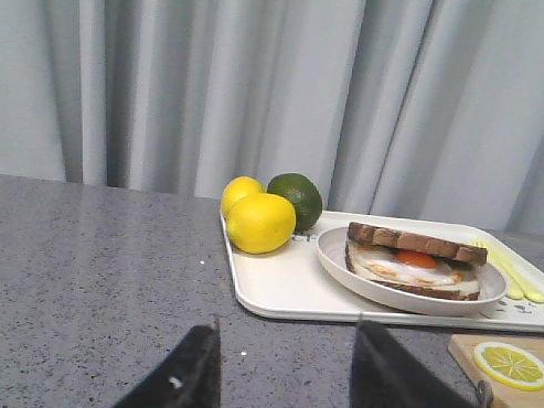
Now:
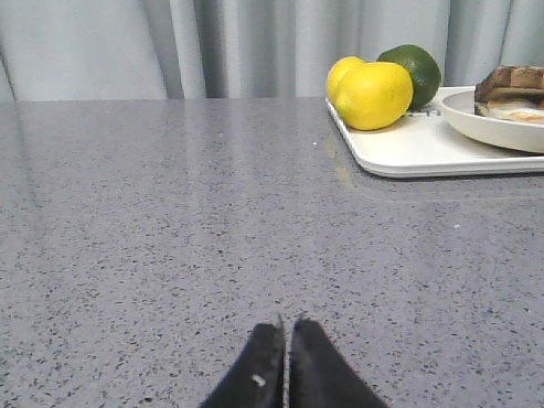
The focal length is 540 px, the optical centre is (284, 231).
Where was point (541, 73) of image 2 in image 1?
[397, 235]
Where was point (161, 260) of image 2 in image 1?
[32, 406]
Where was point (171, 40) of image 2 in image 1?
[78, 126]
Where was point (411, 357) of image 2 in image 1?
out of view
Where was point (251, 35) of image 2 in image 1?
[158, 135]
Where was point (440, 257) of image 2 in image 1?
out of view
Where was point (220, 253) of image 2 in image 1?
[91, 401]
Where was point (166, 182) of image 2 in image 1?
[49, 299]
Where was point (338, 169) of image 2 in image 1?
[218, 299]
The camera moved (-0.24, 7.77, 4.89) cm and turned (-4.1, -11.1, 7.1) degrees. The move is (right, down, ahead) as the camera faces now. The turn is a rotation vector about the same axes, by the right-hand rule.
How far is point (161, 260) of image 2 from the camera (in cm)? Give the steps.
Same point in image 1: (32, 406)
Lens distortion: small
Corrected for the turn = (32, 406) rotated by (4.1, 11.1, -7.1) degrees = (173, 376)
Shift in y = 376 − 260 = 116 px
Pixels from centre = 376 − 231 = 145 px
Depth = (focal length × move down − pixels from centre × move ahead) / shift = (540 × 7.77 − 145 × 4.89) / 116 = (4195.8 − 709.05) / 116 = 3486.75 / 116 = 30.1 cm
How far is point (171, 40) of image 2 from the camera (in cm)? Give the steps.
Same point in image 1: (78, 126)
Lens distortion: small
Corrected for the turn = (78, 126) rotated by (4.1, 11.1, -7.1) degrees = (176, 111)
Shift in y = 111 − 40 = 71 px
Pixels from centre = 111 − 231 = -120 px
Depth = (focal length × move down − pixels from centre × move ahead) / shift = (540 × 7.77 − (-120) × 4.89) / 71 = (4195.8 − (-586.8)) / 71 = 4782.6 / 71 = 67.4 cm
